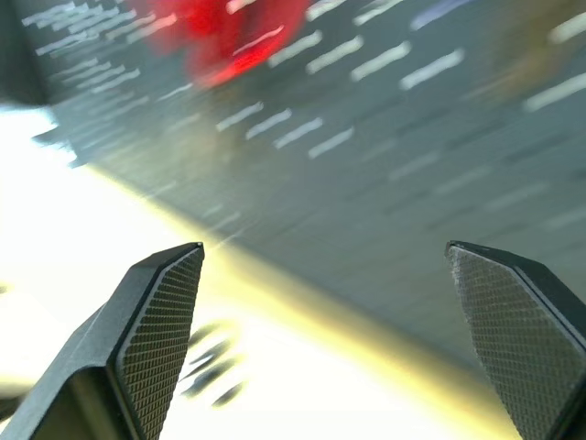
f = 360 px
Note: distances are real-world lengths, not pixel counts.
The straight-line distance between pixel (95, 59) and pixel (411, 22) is 0.242 meters.
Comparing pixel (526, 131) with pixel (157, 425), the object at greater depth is pixel (526, 131).
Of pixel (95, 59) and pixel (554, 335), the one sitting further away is pixel (95, 59).
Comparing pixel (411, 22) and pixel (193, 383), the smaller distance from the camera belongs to pixel (411, 22).
